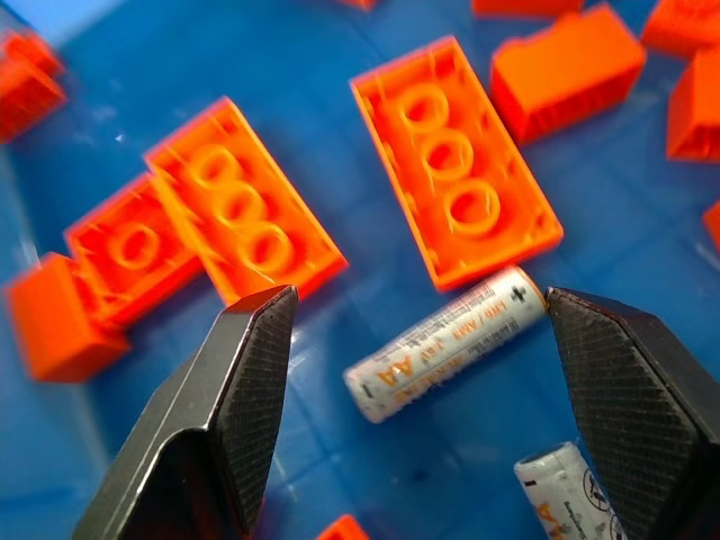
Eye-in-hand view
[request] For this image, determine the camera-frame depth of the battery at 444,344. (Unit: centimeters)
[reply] 10.5
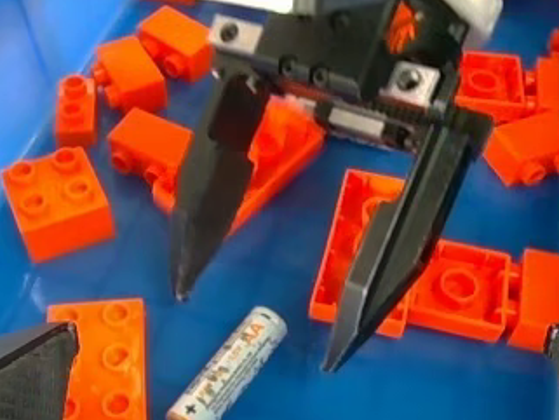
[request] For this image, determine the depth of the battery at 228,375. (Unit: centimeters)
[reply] 19.0
